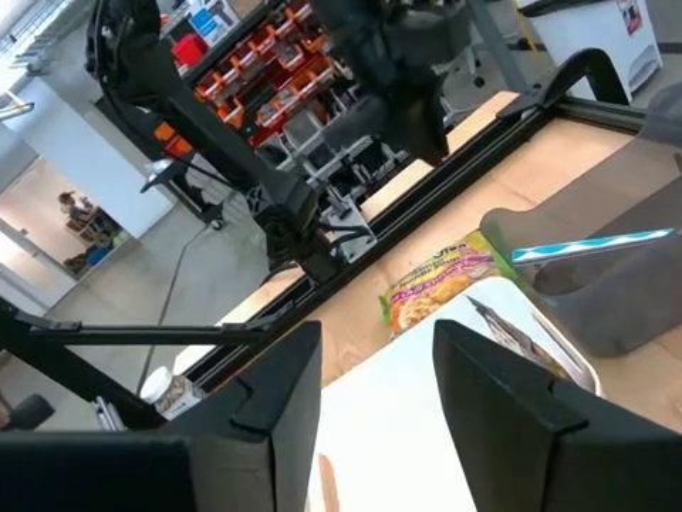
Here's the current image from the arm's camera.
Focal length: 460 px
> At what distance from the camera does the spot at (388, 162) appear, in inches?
88.2 in.
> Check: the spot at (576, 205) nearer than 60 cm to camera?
Yes.
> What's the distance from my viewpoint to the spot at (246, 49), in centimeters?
200.9 cm.
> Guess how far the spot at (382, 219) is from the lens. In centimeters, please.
66.5 cm.
